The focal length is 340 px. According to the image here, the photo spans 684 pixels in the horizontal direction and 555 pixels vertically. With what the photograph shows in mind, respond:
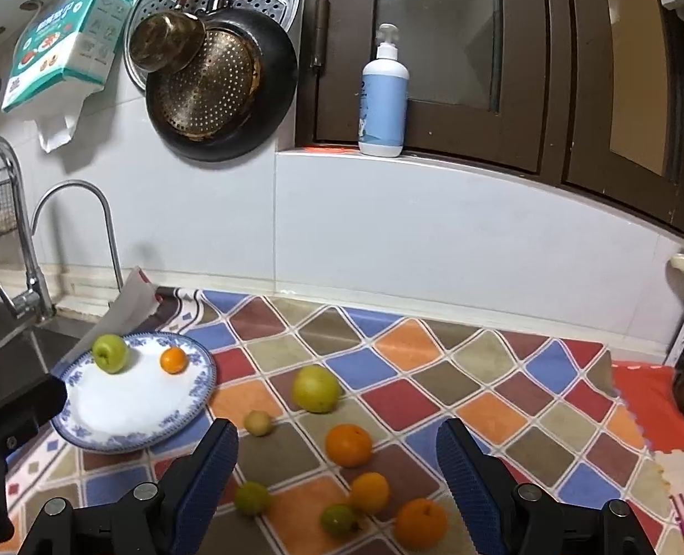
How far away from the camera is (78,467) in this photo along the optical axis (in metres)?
0.219

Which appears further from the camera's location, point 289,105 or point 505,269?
point 505,269

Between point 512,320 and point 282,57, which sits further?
point 512,320

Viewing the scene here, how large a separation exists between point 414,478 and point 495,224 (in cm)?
32.8

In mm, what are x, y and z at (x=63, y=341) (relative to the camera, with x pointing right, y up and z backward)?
(-482, -89, -440)

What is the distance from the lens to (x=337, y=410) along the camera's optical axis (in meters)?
0.343

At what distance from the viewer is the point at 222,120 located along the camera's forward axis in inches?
15.12

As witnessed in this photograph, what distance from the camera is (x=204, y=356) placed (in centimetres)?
39.5

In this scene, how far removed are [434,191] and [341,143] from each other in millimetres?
159

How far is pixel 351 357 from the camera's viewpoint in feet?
1.431

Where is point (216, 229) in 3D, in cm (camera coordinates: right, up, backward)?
(-18.6, 7.6, -48.6)

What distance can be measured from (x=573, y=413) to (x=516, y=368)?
107 mm

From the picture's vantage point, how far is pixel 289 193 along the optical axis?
0.451 meters

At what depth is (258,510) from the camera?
21.1cm

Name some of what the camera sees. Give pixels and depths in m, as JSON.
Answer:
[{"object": "blue-rimmed white plate", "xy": [82, 436], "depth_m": 0.246}, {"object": "yellow-green apple", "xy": [314, 388], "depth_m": 0.322}, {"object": "green apple", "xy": [110, 352], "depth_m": 0.343}, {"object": "small orange", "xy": [174, 360], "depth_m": 0.364}]

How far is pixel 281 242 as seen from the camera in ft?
1.574

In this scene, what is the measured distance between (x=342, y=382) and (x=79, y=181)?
44.4 centimetres

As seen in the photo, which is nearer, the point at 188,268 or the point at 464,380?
the point at 464,380
